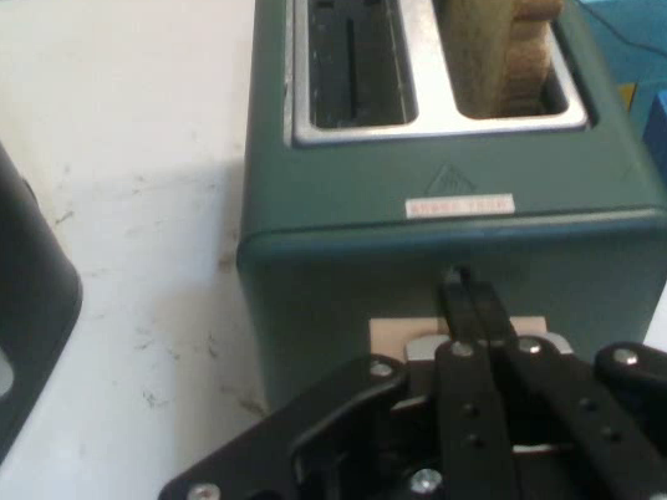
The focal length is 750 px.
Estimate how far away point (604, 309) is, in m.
0.23
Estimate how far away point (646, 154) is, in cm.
22.7
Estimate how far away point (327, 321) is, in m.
0.23
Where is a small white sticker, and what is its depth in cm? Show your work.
Position in the image: (462, 204)
Endpoints: (406, 209), (512, 203)
Size in the image = √((512 − 406)² + (209 − 203)²) = 106 px
Actual size ≈ 3.0 cm
Distance = focal length × actual size / size in the image = 750 × 3.0 / 106 = 21.2 cm
